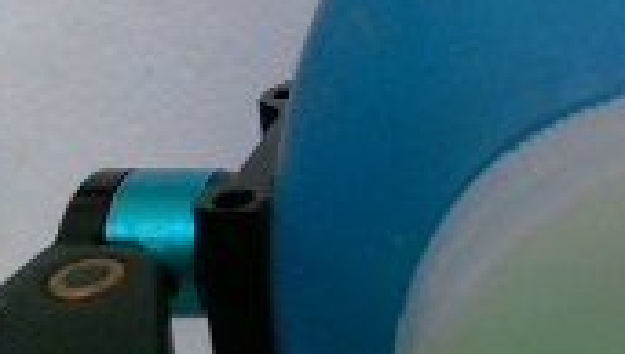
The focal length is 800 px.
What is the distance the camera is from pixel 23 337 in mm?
85

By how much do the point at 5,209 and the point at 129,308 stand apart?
163mm

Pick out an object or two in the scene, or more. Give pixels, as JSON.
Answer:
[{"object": "bottle", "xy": [597, 41]}]

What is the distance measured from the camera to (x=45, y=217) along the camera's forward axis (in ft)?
0.78

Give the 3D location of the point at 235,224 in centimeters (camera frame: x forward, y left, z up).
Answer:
(10.2, 0.9, -0.6)

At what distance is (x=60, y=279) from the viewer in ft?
0.31

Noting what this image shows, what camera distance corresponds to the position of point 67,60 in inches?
8.94

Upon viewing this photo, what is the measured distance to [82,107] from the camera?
0.754 feet

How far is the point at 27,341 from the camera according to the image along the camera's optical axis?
0.279ft

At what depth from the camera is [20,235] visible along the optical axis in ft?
0.79

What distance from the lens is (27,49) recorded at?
228mm

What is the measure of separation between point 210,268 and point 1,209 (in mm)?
153

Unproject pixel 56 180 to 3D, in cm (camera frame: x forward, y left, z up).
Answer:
(23.5, 6.7, 0.0)

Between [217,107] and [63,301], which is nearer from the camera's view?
[63,301]

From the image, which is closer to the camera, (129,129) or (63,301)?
(63,301)
